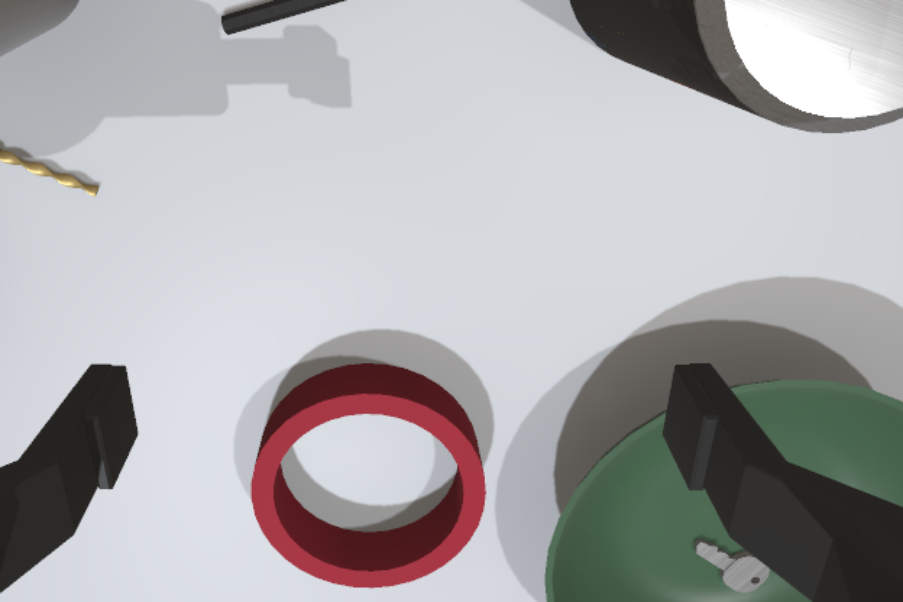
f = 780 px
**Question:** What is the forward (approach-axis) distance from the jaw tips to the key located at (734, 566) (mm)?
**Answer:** 137

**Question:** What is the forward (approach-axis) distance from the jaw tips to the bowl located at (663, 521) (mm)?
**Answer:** 142

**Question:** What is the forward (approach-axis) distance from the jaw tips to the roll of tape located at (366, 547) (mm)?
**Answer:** 132

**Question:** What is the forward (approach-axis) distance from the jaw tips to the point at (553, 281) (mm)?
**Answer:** 154

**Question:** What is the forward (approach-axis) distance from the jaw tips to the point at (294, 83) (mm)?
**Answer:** 159

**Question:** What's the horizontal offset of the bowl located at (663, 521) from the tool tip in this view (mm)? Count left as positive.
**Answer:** -118

